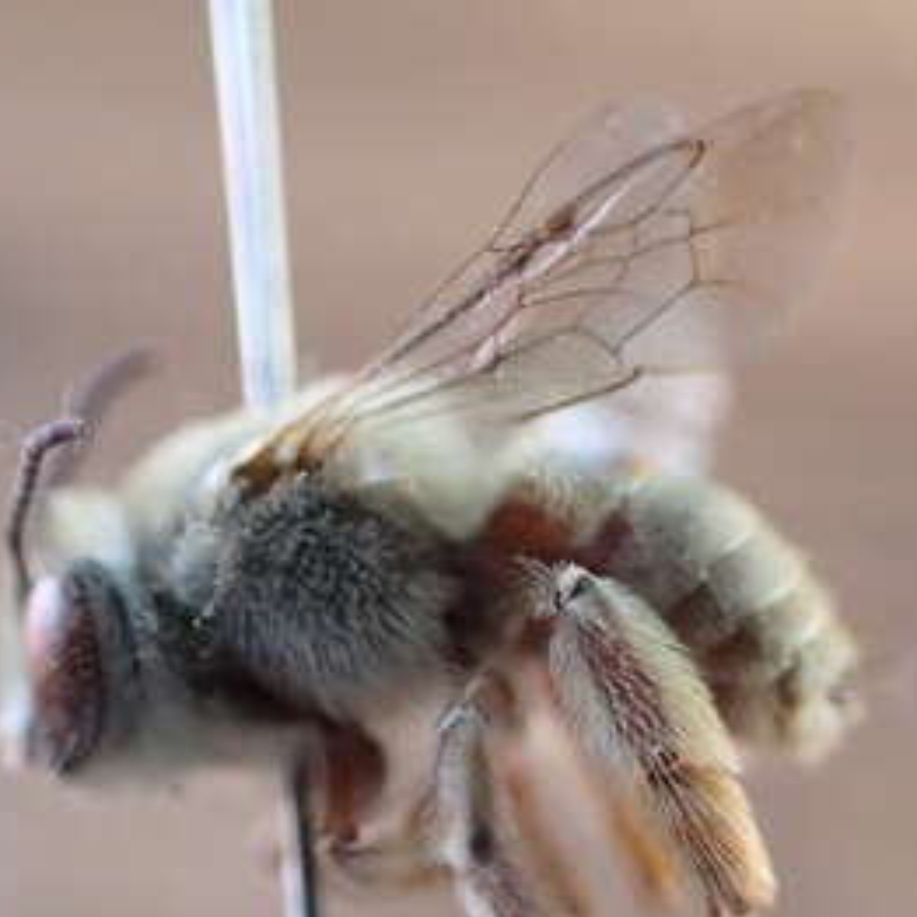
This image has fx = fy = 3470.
[request] What's the distance from my viewpoint to the insect specimen, in mm?
[reply] 44
